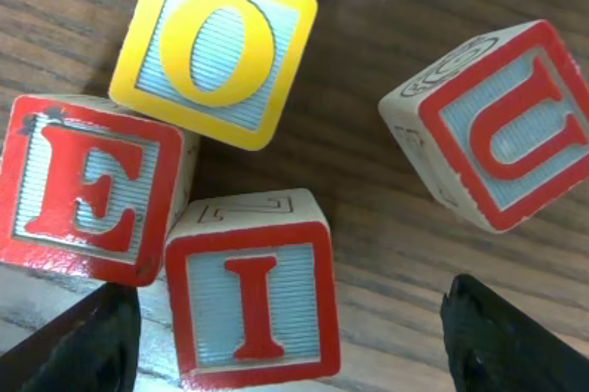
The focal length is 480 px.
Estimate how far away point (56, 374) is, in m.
0.067
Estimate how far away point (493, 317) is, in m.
0.076
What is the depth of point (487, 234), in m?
0.120
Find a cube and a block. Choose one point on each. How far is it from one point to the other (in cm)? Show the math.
Cube: pixel (249, 256), depth ≈ 8.7 cm
Block: pixel (222, 19), depth ≈ 8.3 cm
Offset in the image plane ≈ 4.2 cm
Depth offset = 8.7 - 8.3 = 0.4 cm
Straight-line distance = sqrt(offset in the image plane^2 + depth offset^2) = sqrt(4.2^2 + 0.4^2) = 4.2 cm
